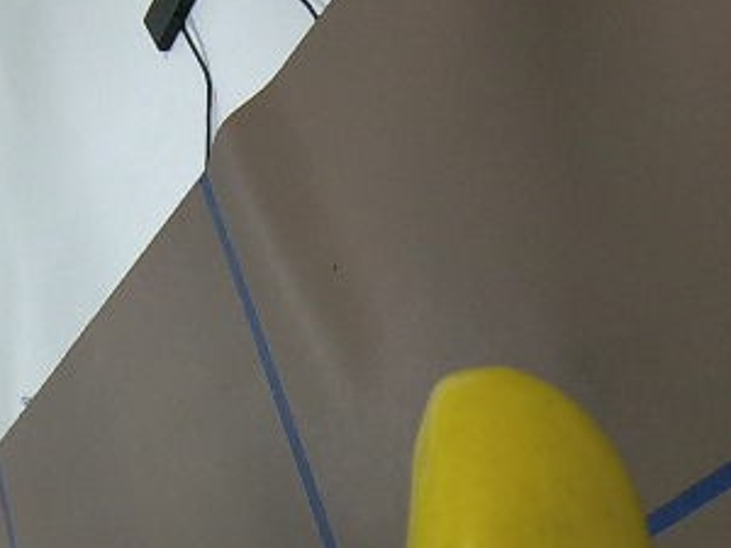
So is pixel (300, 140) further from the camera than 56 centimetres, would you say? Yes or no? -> Yes.
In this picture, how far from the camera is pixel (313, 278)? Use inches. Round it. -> 28 inches from the camera.
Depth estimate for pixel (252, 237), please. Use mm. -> It's 780 millimetres away.
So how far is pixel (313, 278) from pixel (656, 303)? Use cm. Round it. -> My estimate is 26 centimetres.
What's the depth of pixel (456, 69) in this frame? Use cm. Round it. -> Maybe 65 centimetres.
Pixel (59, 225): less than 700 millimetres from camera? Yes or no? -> No.
